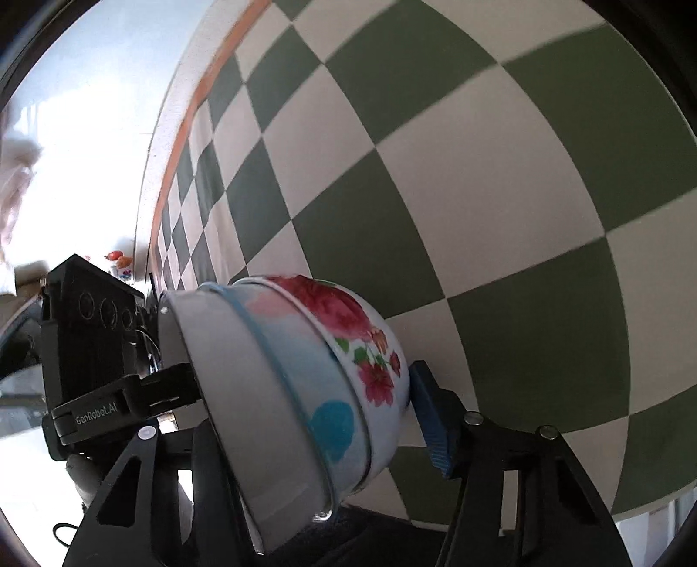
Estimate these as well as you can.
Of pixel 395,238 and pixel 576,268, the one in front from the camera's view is pixel 576,268.
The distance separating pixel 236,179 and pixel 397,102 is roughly 16.0 cm.
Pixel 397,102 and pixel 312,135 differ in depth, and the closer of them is pixel 397,102.
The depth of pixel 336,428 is 7.2 cm.
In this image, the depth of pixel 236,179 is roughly 20.7 cm.
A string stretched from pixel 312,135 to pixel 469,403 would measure 17.0 cm.
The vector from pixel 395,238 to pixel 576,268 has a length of 8.1 cm.
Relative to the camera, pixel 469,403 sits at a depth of 11.1 cm.
